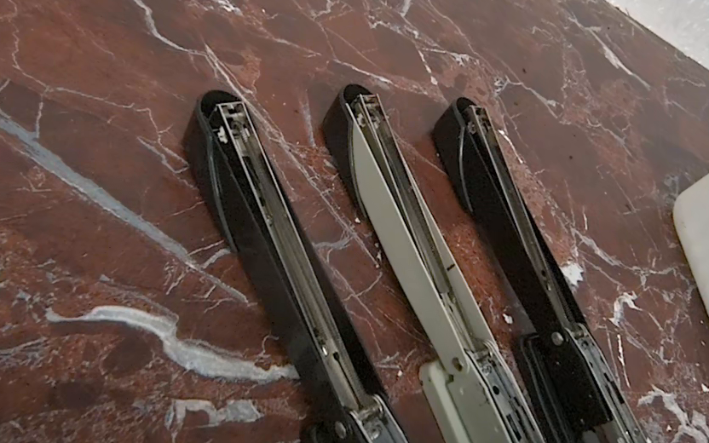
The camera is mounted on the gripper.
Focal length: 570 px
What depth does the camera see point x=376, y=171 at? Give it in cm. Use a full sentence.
Point x=376, y=171 lies at roughly 28.9 centimetres from the camera.
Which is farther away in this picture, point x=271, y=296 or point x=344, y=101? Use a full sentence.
Looking at point x=271, y=296 and point x=344, y=101, the one further back is point x=344, y=101.
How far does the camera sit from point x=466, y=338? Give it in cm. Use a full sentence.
From the viewpoint of this photo, point x=466, y=338 is 27.5 centimetres away.
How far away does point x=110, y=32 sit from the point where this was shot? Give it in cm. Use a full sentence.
The range from the camera to point x=110, y=32 is 26.8 centimetres.
